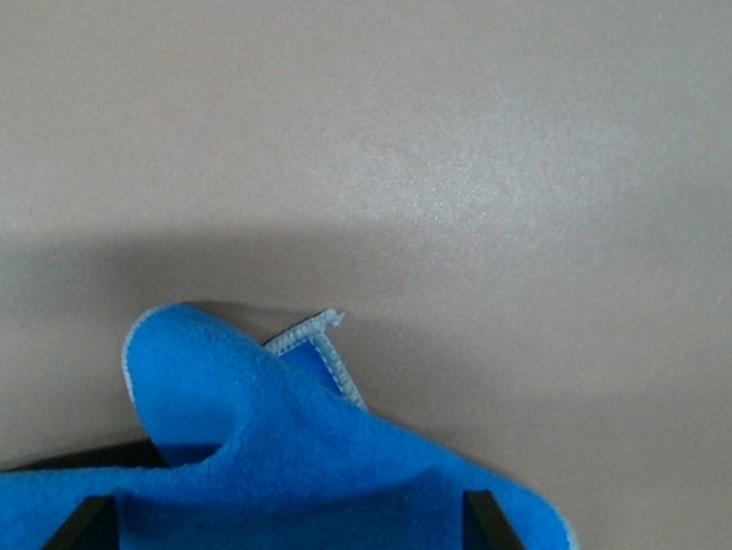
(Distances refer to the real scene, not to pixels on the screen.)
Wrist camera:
The Euclidean distance from the spot at 591,275 to the spot at 11,314 measures two hundred five millimetres.
The spot at 432,179 is at a depth of two hundred three millimetres.
Along the camera's viewing axis, the spot at 591,275 is two hundred nine millimetres out.
Taking depth into account, the spot at 717,225 and the spot at 432,179 are one hundred millimetres apart.
The spot at 134,331 and the spot at 476,320 are one hundred seventeen millimetres apart.
The spot at 652,281 lies at roughly two hundred ten millimetres from the camera.
The distance between the lens and the spot at 134,331 is one hundred ninety millimetres.
From the viewpoint of this photo, the spot at 11,314 is two hundred millimetres away.
